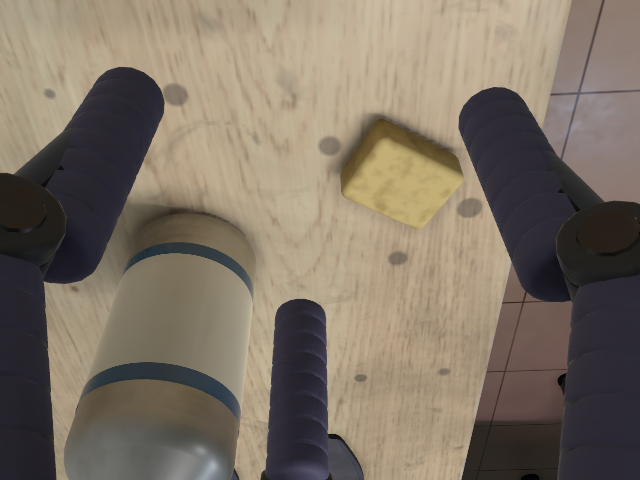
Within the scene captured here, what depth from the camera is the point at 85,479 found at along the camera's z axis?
0.767 ft

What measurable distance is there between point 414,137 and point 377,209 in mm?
40

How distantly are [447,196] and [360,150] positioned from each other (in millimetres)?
49

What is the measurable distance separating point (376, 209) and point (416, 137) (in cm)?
4.1

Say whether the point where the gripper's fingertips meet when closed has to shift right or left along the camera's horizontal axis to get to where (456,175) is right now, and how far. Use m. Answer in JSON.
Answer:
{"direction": "right", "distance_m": 0.069}

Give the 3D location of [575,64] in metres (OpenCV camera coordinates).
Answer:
(0.527, -0.362, 1.231)

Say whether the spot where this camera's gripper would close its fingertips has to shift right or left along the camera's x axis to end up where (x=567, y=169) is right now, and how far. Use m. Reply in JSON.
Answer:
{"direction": "right", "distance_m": 0.043}

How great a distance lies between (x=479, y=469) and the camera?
2367 mm

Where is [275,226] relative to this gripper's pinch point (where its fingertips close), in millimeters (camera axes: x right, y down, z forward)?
(-23, -2, 208)

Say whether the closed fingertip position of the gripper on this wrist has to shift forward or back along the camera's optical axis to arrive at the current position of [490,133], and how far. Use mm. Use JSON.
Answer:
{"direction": "back", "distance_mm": 21}

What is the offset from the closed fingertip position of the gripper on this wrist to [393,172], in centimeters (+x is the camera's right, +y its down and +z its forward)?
(3.8, -2.6, 15.7)

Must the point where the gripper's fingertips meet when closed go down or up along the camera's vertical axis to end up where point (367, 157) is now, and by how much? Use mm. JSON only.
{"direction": "up", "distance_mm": 33}

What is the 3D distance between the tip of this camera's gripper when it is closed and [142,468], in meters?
0.151

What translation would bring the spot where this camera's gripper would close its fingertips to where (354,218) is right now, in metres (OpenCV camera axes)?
(0.022, -0.006, 0.204)

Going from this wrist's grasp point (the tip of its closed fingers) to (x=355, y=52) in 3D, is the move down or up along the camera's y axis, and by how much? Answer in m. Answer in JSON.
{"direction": "up", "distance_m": 0.079}

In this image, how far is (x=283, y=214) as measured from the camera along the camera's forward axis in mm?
332

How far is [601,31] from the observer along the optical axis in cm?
118.4

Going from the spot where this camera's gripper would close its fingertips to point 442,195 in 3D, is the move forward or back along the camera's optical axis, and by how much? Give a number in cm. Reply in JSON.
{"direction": "forward", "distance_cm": 16.6}

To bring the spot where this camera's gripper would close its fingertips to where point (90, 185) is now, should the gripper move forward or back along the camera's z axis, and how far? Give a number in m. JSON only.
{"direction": "back", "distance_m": 0.042}

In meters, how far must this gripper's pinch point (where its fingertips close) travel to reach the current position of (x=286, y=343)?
0.038
